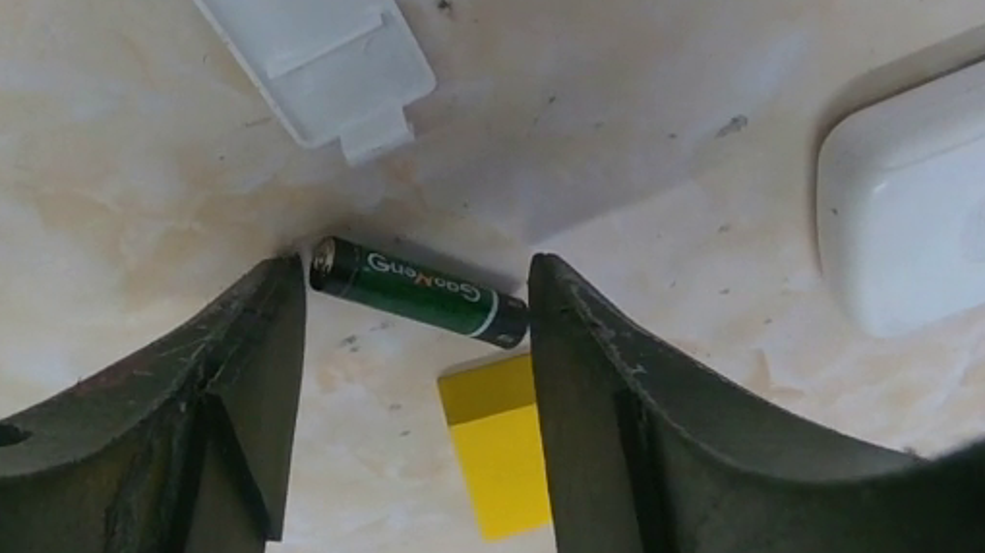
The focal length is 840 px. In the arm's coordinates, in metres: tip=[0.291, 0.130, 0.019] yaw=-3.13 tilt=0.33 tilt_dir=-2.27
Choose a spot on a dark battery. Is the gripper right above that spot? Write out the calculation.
Dark battery: pixel (366, 277)
Spot straight below the gripper: (409, 273)
Error right in the picture: about -0.008 m
Error up in the picture: about 0.001 m
Picture right, in the arm's axes = (cos(yaw), sin(yaw)) = (cos(-3.13), sin(-3.13)) = (-1.000, -0.012)
Picture up, in the arm's axes = (-sin(yaw), cos(yaw)) = (0.012, -1.000)
Move = error right * picture right + error up * picture up = -0.008 * (-1.000, -0.012) + 0.001 * (0.012, -1.000) = (0.008, -0.001) m
Goal = tip + move = (0.291, 0.130) + (0.008, -0.001) = (0.299, 0.129) m
Length of the move = sqrt(0.008^2 + (-0.001)^2) = 0.008 m
Lined up (within 0.02 m)? 0.008 < 0.02, so yes
